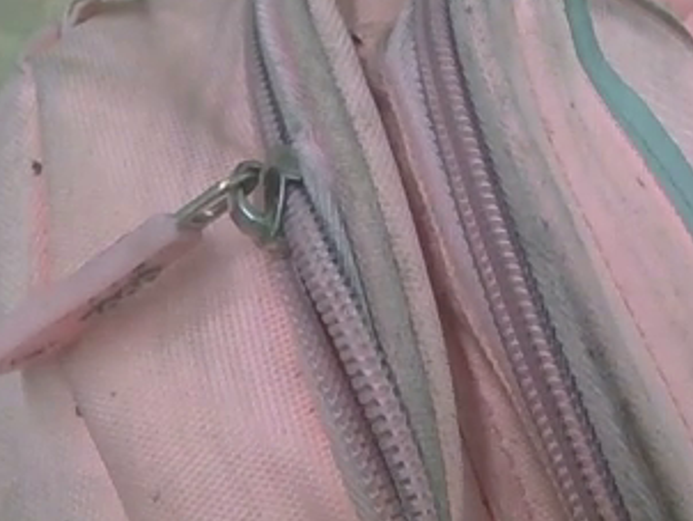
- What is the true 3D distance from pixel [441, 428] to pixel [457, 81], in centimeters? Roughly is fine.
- I'd say 5 centimeters.
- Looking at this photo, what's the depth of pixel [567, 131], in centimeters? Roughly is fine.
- 12 centimeters or so.
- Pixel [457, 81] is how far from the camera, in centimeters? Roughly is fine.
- Maybe 12 centimeters.
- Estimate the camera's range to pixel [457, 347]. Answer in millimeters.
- Depth: 107 millimeters.
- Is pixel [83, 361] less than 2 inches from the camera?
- Nope.
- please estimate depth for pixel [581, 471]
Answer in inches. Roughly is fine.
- About 4 inches from the camera.
